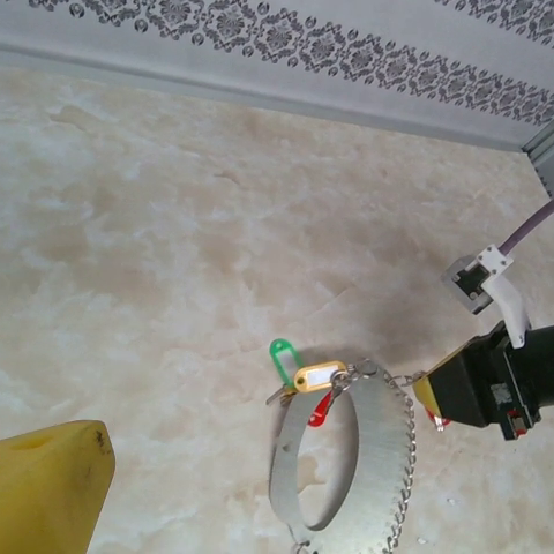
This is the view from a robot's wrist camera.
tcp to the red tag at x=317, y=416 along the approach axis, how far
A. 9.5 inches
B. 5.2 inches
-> A
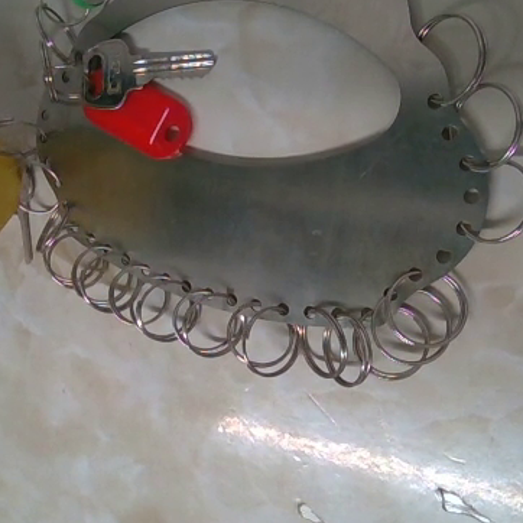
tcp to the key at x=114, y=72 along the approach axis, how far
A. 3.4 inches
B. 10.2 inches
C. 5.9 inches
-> C
